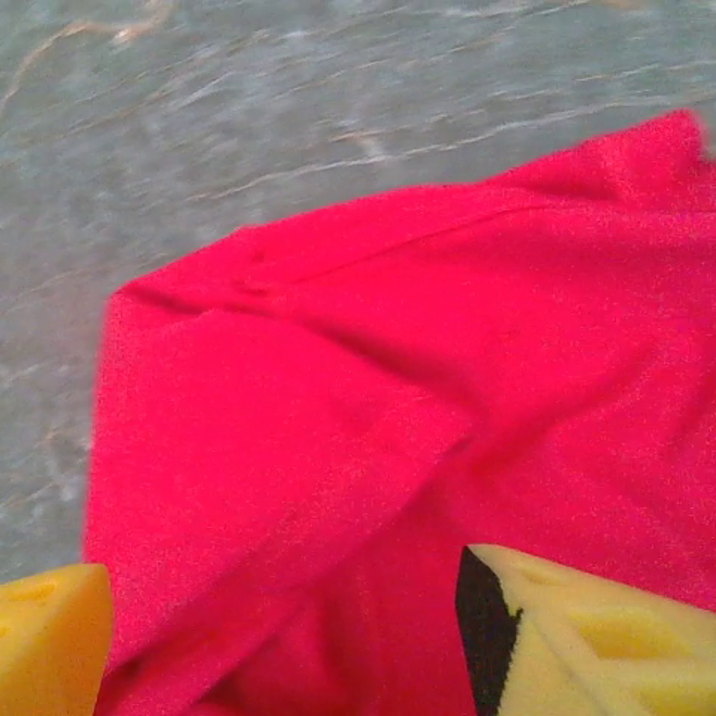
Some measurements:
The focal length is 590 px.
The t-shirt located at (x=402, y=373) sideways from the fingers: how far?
3.6 cm right, more or less.
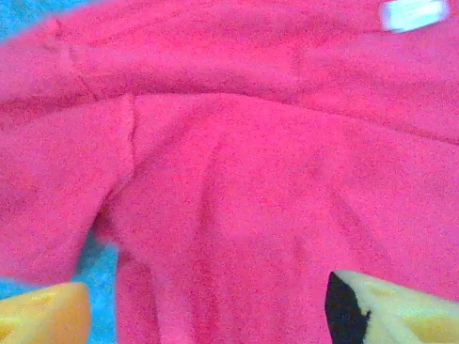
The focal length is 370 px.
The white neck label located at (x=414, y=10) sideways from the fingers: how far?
12.1 cm right, more or less.
